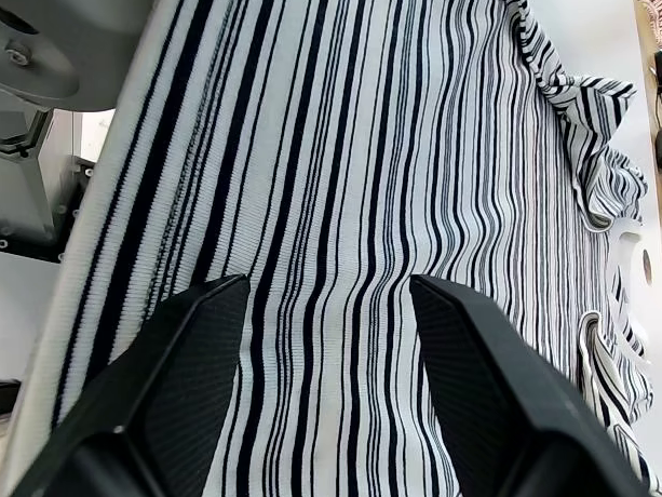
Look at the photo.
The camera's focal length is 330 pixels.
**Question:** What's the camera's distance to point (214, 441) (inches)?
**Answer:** 3.0 inches

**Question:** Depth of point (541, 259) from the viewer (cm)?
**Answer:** 23.6 centimeters

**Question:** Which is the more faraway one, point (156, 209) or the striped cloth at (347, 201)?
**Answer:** the striped cloth at (347, 201)

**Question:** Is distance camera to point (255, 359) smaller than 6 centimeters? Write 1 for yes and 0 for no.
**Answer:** 0

